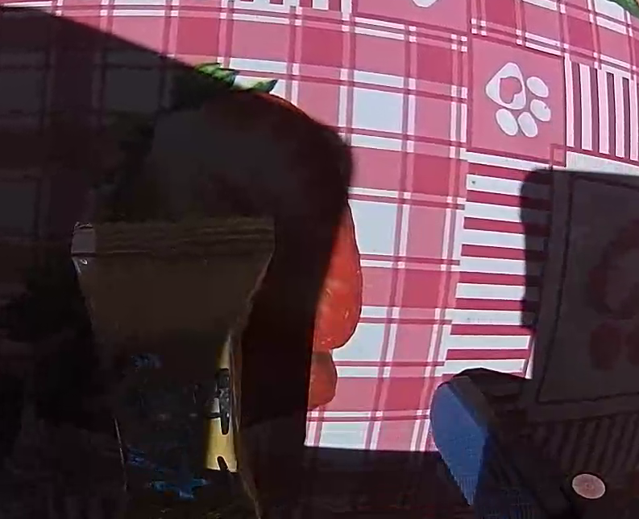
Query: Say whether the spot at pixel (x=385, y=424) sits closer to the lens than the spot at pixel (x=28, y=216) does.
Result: No.
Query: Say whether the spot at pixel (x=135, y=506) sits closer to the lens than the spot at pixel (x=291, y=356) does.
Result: Yes.
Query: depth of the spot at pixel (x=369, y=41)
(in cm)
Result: 15.4 centimetres.
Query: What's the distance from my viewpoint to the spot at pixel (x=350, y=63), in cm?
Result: 15.4 centimetres.
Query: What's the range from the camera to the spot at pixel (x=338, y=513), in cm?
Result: 17.3 centimetres.
